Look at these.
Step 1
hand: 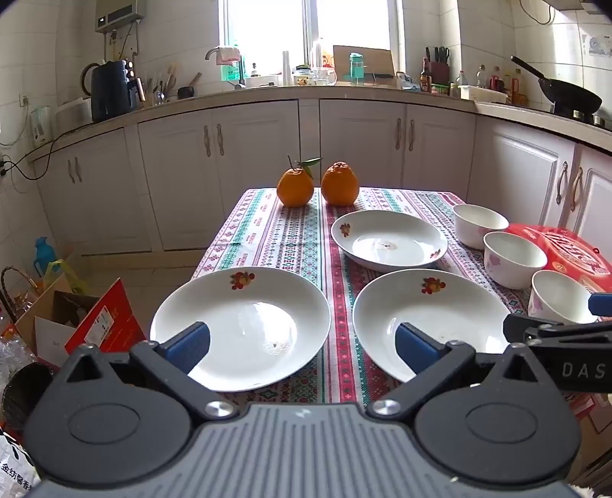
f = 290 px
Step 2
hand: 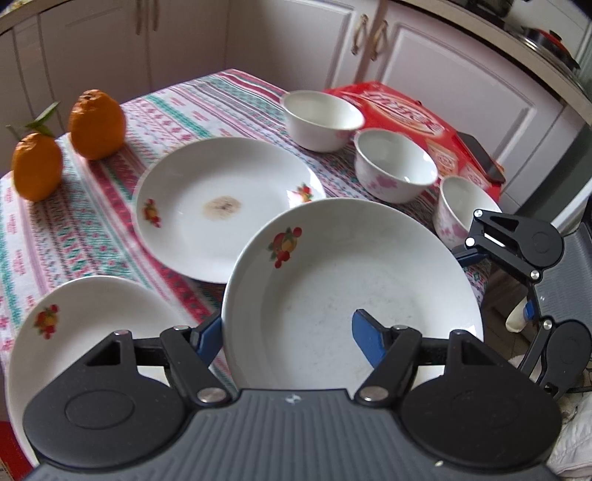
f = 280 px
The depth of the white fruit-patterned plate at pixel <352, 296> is 18.5 cm.
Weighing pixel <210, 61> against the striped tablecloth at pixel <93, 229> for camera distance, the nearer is the striped tablecloth at pixel <93, 229>.
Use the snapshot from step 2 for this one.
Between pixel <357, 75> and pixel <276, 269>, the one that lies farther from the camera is pixel <357, 75>.
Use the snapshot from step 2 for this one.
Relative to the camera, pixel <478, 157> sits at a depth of 48.7 cm.
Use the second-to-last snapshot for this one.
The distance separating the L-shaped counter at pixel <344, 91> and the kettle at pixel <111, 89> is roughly 108.8 cm.
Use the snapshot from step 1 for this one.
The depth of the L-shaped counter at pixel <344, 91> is 100.3 cm.
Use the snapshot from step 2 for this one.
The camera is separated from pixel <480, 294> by 26.5 cm.
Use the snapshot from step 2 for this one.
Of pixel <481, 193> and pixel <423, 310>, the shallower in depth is pixel <423, 310>.
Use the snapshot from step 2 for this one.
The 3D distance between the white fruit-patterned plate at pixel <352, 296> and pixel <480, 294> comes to 19.7 cm.
